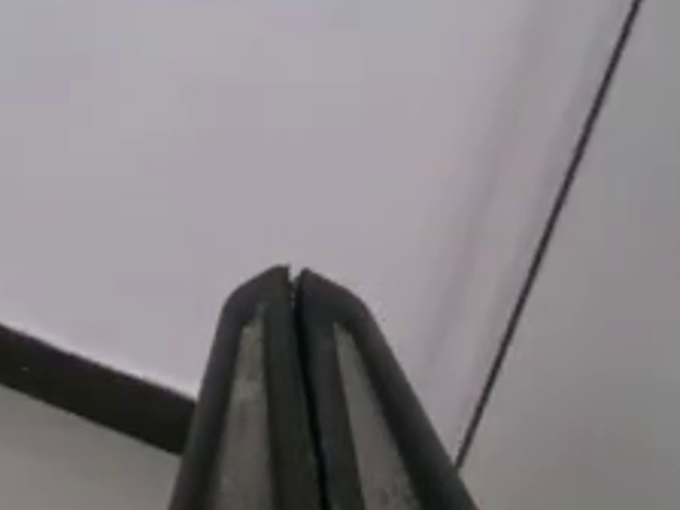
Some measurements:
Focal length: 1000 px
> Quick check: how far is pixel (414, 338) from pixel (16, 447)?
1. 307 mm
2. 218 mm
1
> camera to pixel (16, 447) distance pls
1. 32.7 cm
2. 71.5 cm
2
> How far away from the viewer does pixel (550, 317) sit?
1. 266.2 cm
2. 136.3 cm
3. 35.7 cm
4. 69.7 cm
3
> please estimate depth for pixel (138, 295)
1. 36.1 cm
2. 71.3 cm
2
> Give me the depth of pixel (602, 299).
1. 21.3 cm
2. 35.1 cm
2
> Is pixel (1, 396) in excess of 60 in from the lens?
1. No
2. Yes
1
